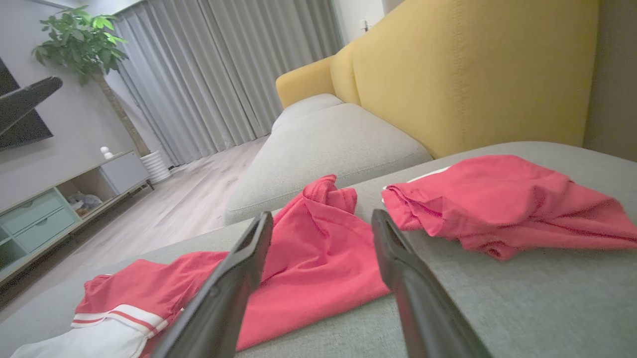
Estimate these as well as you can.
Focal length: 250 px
> Tell me how much more distant pixel (190, 153) is than pixel (219, 16). Say it as you would aloud.
Seventy-one centimetres
> What's the depth of pixel (69, 333) in this frame? Say it as you would aloud.
Twenty-five centimetres
> Estimate depth: pixel (339, 256). Say it as you would aloud.
Twenty-five centimetres
> Pixel (77, 70) is how far from the camera? Say it as you would aloud.
Two hundred forty-six centimetres
> depth of pixel (301, 331)
Say it as you would aloud.
Twenty centimetres
> distance camera pixel (414, 331)
Say it as you would aloud.
Six centimetres
